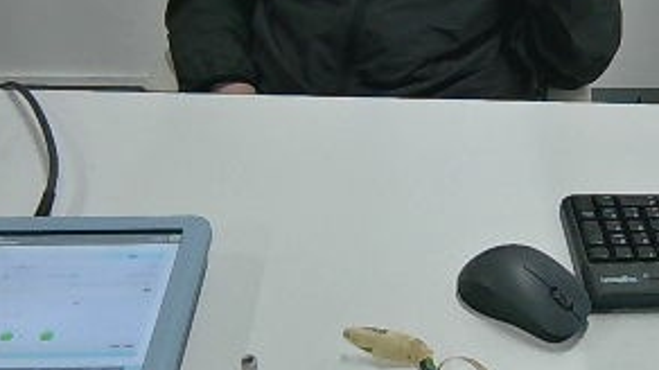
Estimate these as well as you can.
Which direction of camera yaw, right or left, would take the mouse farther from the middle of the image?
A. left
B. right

A

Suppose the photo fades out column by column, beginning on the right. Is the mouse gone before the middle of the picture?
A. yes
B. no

A

